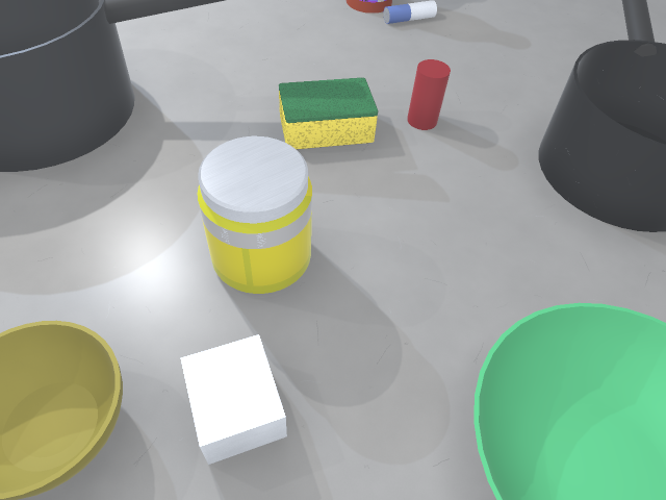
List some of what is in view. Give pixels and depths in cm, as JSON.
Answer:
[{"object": "jar", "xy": [256, 213], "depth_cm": 33.7}, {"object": "cylinder", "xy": [428, 94], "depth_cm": 51.7}, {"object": "battery", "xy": [410, 11], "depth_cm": 67.9}, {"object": "sponge", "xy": [327, 113], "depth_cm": 49.7}]

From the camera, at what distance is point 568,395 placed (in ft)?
1.20

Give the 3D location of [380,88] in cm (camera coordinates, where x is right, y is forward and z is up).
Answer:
(5.5, 59.6, 18.8)

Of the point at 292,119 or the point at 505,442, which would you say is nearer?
the point at 505,442

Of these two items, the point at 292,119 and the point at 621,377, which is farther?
the point at 292,119

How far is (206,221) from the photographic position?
0.36 metres

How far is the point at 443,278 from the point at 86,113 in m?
0.36

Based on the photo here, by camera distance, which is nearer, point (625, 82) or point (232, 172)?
point (232, 172)

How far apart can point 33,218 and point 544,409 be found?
444 millimetres

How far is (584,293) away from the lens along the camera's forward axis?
42.9cm

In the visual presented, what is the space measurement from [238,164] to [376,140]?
0.711ft

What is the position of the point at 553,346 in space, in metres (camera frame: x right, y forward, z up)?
(0.159, 0.371, -0.070)

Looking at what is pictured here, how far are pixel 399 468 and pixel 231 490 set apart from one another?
4.25 inches

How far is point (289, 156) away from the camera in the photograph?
1.207 feet

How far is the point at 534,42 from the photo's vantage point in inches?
26.66

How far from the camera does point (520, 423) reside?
0.35 meters

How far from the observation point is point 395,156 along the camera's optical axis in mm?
523

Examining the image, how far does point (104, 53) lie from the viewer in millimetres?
472
